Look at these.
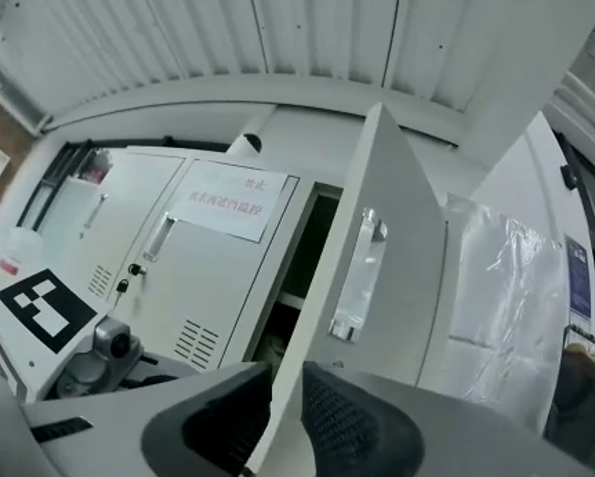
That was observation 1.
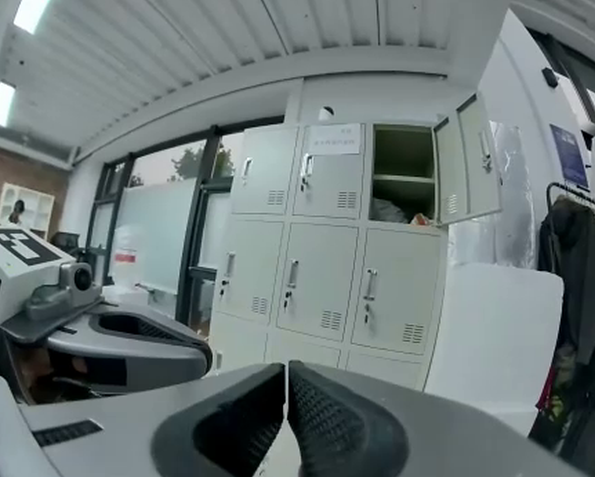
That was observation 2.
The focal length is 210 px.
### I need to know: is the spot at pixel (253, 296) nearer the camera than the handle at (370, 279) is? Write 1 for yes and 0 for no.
0

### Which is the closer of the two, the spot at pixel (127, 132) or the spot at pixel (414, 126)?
The spot at pixel (414, 126).

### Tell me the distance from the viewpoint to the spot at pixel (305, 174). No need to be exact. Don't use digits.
Eighty-three centimetres.

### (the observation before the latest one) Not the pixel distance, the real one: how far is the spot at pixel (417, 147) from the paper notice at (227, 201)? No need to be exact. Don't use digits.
One hundred nine centimetres.

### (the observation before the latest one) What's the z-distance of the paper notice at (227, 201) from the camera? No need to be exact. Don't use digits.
Thirty-eight centimetres.

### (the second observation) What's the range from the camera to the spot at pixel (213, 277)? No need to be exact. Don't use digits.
One hundred eighty-two centimetres.

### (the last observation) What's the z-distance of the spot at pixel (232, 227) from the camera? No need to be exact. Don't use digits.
Eighty-nine centimetres.

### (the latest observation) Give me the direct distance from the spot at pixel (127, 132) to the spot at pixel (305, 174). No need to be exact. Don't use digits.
Two hundred ninety-nine centimetres.

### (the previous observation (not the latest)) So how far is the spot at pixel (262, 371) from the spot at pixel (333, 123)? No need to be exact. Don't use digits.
One hundred twenty-seven centimetres.

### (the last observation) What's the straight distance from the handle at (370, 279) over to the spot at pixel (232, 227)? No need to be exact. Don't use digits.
Sixty centimetres.

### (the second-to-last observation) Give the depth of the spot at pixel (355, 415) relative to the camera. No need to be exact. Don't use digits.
Six centimetres.

